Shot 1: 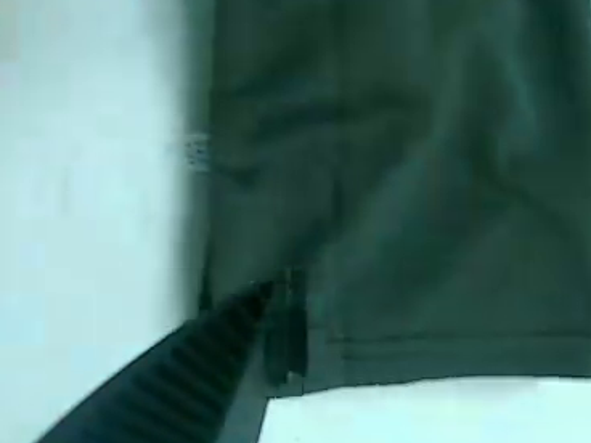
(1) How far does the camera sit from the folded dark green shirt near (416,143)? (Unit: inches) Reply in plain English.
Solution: From the lens, the folded dark green shirt near (416,143) is about 10.0 in away.
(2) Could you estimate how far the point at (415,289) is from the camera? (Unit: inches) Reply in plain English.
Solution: The scene depth at the point at (415,289) is 10.0 in.
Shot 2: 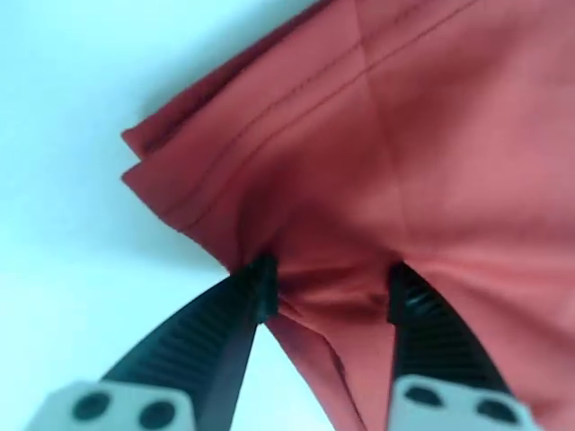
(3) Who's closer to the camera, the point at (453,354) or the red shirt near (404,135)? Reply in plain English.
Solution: Looking at the point at (453,354) and the red shirt near (404,135), what sits nearer the lens is the point at (453,354).
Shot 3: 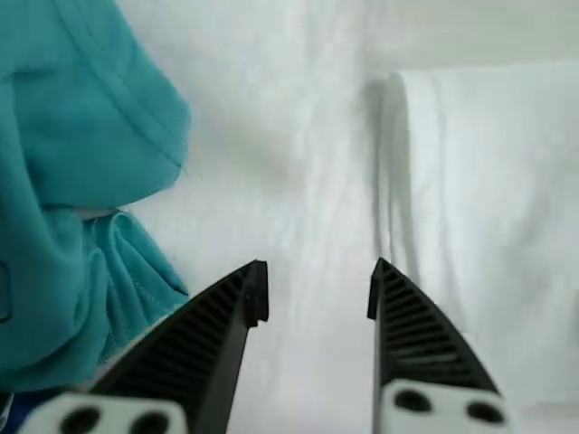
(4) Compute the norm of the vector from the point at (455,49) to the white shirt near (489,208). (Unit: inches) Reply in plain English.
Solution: The point at (455,49) and the white shirt near (489,208) are 2.4 in apart.
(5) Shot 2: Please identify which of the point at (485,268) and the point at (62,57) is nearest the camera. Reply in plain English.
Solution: Weighing the point at (485,268) against the point at (62,57) for camera distance, the nearer is the point at (62,57).
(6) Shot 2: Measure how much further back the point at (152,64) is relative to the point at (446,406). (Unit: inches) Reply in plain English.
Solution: With the point at (446,406) set to zero depth, the point at (152,64) sits at 1.6 in.
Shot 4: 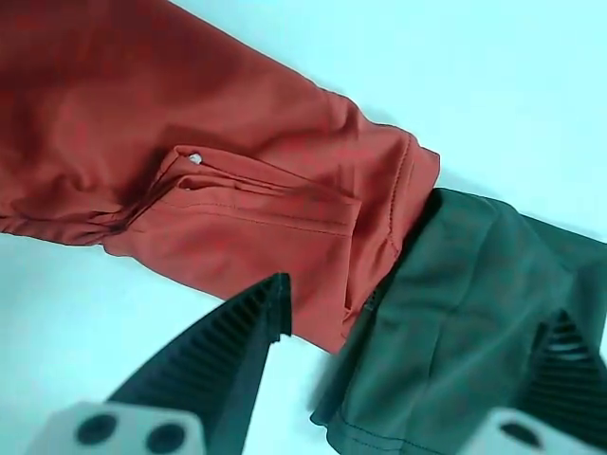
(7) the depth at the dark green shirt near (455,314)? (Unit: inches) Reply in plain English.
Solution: Relative to the camera, the dark green shirt near (455,314) sits at a depth of 9.7 in.
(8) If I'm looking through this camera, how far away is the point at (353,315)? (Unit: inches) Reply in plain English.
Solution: From where the picture was taken, the point at (353,315) is about 9.7 in away.
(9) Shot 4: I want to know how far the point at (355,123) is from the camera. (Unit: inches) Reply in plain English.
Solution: The point at (355,123) has a depth from the camera of 8.9 in.
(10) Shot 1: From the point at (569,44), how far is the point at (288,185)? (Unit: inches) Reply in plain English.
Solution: The distance from the point at (569,44) to the point at (288,185) is 4.7 in.
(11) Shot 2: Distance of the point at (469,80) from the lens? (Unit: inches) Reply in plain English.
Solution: Relative to the camera, the point at (469,80) sits at a depth of 4.5 in.
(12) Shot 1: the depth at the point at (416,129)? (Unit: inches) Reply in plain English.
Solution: The scene depth at the point at (416,129) is 10.0 in.
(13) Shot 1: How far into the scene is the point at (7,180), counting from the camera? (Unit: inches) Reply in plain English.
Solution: The scene depth at the point at (7,180) is 9.8 in.
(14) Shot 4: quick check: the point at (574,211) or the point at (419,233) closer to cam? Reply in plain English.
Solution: Checking the point at (574,211) against the point at (419,233), the one with less depth is the point at (419,233).
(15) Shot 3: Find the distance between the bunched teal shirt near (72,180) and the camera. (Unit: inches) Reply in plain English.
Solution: The bunched teal shirt near (72,180) has a depth from the camera of 5.1 in.
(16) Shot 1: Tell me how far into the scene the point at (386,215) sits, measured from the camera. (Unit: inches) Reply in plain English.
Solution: The distance between the lens and the point at (386,215) is 10.0 in.
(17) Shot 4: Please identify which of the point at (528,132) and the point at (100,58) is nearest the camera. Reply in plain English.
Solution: Comparing how far the point at (528,132) and the point at (100,58) are from the camera, the nearer is the point at (100,58).
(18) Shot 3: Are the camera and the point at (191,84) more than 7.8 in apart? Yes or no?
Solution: no
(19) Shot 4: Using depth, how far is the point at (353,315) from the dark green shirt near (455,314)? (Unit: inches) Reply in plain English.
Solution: The distance of the point at (353,315) from the dark green shirt near (455,314) is about 2.3 in.
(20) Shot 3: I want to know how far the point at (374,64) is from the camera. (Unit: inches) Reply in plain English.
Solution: The point at (374,64) appears at a camera distance of 5.8 in.
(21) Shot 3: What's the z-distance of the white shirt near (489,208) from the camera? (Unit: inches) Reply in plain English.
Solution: Looking through the camera, the white shirt near (489,208) is about 6.4 in away.
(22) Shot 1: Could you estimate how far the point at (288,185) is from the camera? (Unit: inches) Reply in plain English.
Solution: Seen from the camera, the point at (288,185) lies at a depth of 9.7 in.
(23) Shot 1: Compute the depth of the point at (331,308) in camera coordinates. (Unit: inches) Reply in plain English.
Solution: The camera sees the point at (331,308) at a depth of 9.7 in.
